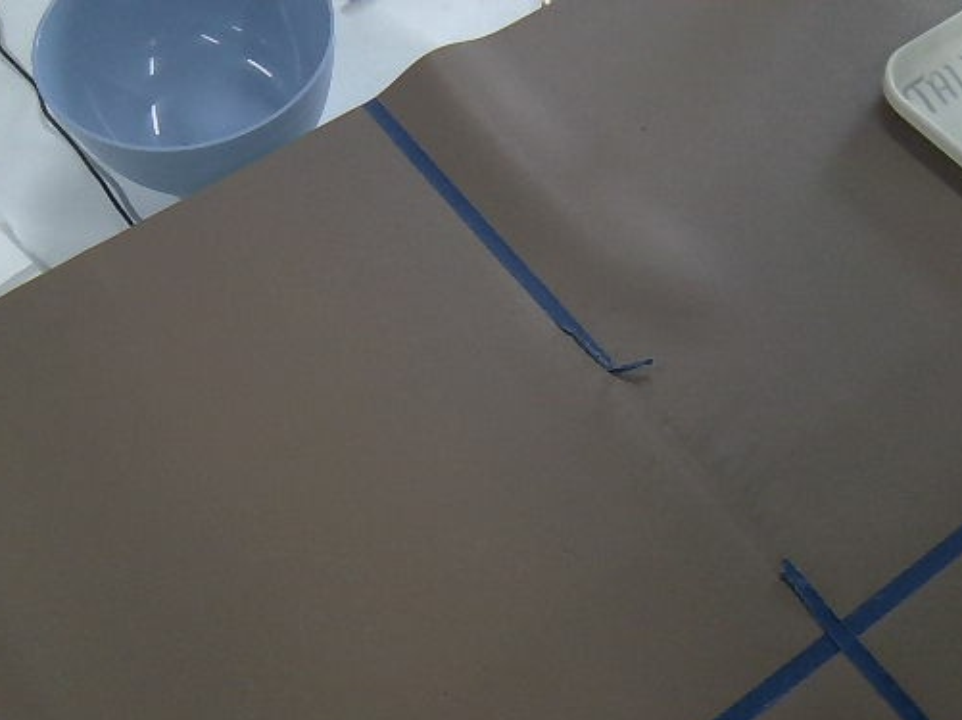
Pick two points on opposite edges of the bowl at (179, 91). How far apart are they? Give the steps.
True size ≈ 17.4 cm
Edge pixels: (43, 97), (325, 97)
Size in the image = 325 - 43 = 282 px
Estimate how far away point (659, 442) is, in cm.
44.8
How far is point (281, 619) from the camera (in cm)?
41.8
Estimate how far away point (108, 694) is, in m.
0.41
